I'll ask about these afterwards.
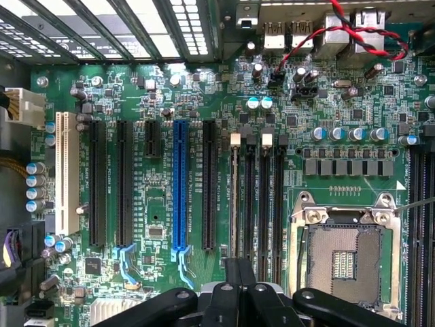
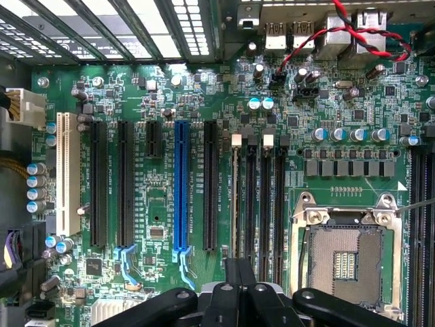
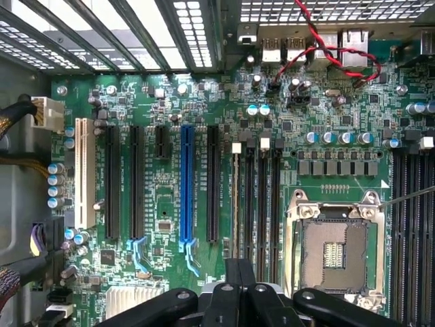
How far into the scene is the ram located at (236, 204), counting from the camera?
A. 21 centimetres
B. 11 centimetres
A

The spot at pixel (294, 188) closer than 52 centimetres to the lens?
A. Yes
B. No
A

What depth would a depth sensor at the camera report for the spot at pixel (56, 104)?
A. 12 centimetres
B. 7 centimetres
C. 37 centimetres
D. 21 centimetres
D

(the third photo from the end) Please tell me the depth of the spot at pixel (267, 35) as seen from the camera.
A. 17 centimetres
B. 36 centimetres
A

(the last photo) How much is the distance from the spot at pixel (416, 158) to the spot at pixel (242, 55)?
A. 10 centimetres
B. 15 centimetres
B

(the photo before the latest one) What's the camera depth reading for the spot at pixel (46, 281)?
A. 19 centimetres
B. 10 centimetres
A

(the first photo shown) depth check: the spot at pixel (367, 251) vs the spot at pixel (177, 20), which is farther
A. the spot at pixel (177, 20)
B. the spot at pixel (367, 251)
B

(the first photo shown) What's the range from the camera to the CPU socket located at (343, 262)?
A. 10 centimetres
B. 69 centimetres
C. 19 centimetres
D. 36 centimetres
C

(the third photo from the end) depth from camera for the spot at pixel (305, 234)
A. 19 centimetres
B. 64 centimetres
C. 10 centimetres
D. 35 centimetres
A

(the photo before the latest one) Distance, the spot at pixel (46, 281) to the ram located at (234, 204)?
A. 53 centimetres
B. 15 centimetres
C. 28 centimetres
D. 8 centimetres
B

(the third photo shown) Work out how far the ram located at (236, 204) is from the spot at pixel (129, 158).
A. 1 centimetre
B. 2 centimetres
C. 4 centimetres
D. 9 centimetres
D

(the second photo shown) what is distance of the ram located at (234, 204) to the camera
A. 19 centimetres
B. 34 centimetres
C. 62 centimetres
A

